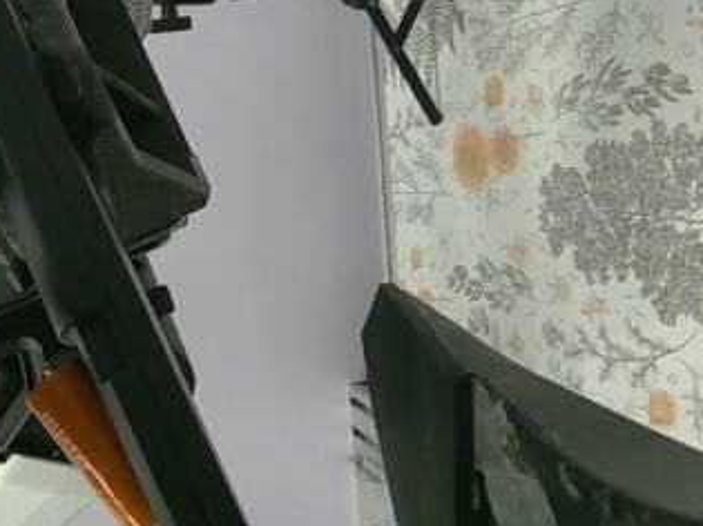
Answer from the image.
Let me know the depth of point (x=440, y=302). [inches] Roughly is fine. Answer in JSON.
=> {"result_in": 30}
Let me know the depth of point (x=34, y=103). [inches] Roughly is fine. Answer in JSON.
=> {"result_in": 5}
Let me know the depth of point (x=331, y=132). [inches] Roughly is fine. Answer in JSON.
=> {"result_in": 35}
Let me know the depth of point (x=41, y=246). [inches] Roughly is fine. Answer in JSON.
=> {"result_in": 5}
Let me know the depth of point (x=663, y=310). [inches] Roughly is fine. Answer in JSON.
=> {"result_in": 21}
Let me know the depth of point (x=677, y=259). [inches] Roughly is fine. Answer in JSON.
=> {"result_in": 21}
